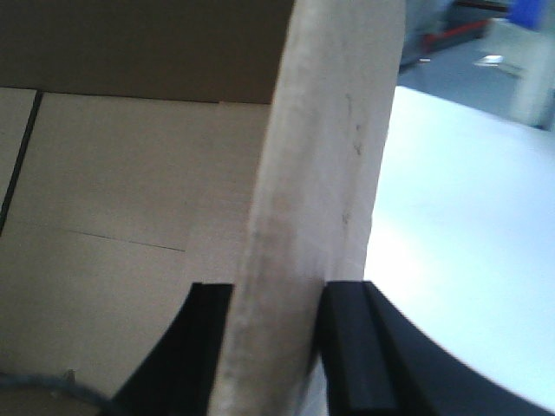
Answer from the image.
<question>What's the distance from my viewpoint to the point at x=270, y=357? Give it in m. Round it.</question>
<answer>Looks like 0.08 m.</answer>
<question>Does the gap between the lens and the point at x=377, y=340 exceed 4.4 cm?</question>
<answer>yep</answer>
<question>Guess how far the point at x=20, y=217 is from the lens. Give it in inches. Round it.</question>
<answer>Around 16 in.</answer>
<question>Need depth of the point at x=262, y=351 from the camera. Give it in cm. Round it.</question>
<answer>Depth: 7 cm.</answer>
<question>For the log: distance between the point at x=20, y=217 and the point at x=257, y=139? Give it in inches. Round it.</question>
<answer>Looks like 9 in.</answer>
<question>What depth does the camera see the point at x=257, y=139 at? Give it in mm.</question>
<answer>Depth: 349 mm.</answer>
